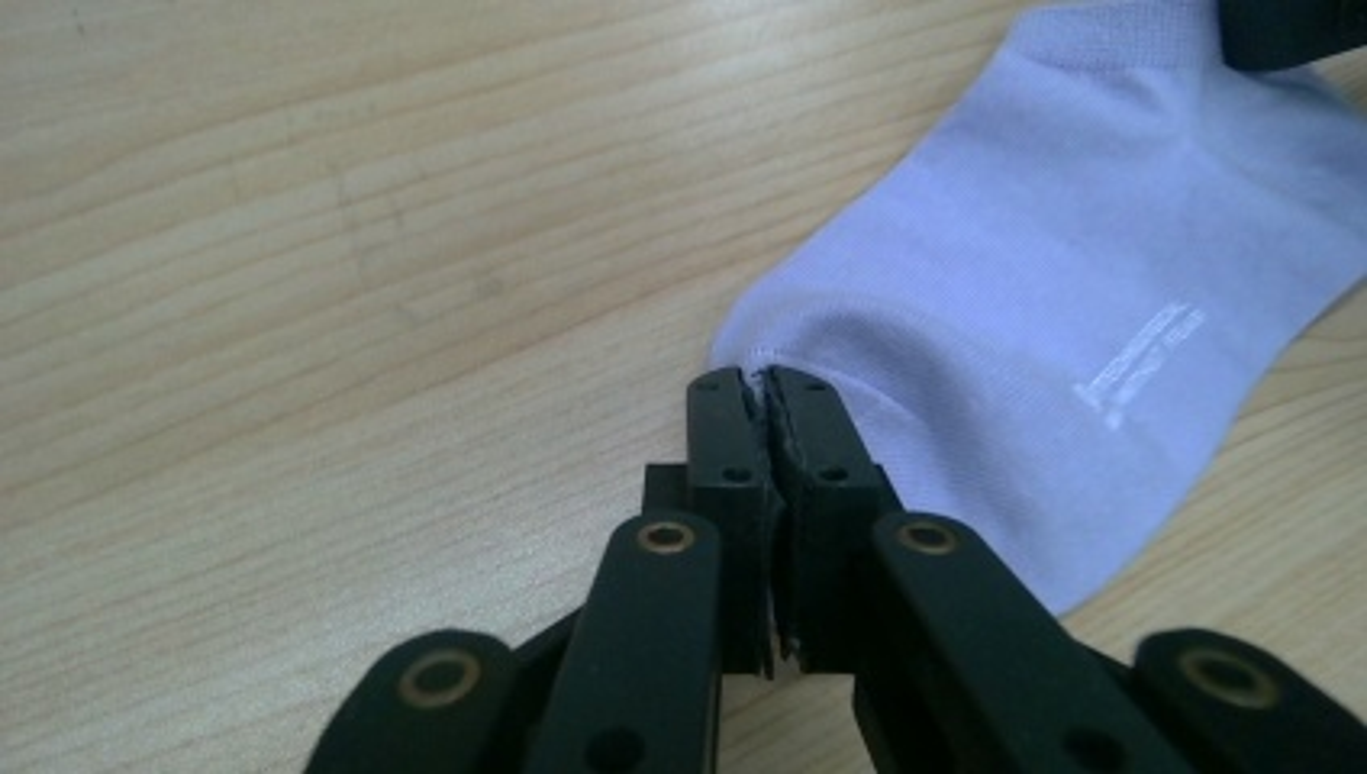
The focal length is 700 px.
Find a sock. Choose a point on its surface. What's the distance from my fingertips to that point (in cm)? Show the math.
Where the fingertips would meet: pixel (743, 433), depth ≈ 11.4 cm
Sock: pixel (1046, 304), depth ≈ 12.8 cm
Ahead = object depth − fingertip depth = 12.8 − 11.4 = 1.4 cm
Right of the fingertips ≈ 5.7 cm
Down from the fingertips ≈ -2.3 cm
Straight-line distance = √(ahead² + right² + down²) = √(1.4² + 5.7² + (-2.3)²) = 6.3 cm
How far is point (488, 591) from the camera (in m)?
0.111
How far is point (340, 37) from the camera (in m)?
0.159
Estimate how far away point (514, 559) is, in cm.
11.3
